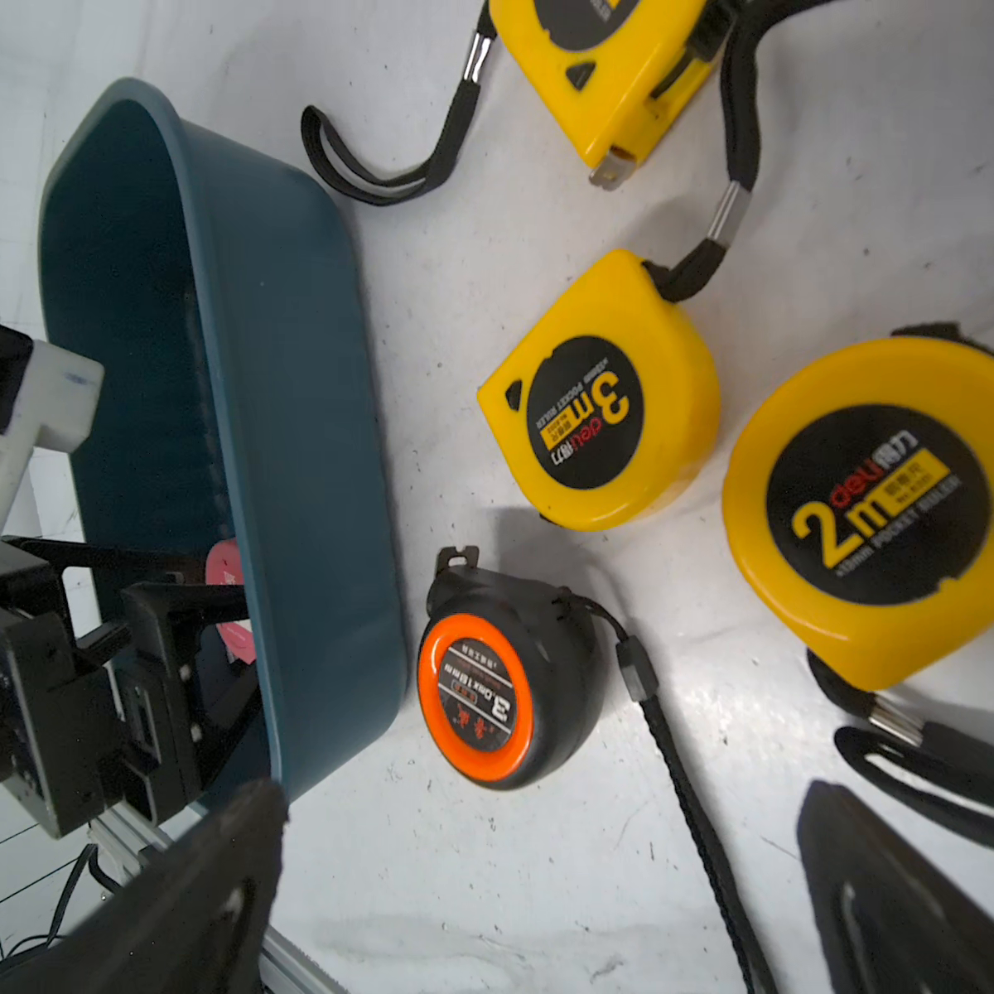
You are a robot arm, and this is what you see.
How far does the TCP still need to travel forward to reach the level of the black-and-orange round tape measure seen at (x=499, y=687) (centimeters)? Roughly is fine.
5 cm.

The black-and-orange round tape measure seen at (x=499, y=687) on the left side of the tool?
Yes.

